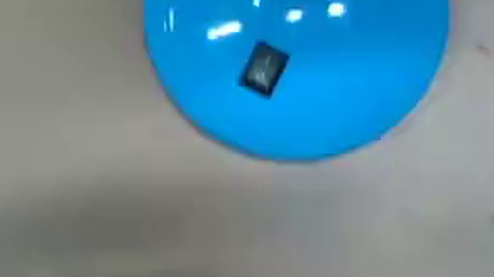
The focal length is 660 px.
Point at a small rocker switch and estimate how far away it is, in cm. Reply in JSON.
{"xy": [263, 68], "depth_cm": 26.8}
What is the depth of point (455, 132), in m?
0.303
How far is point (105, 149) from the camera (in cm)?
30.0
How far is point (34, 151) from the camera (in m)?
0.300
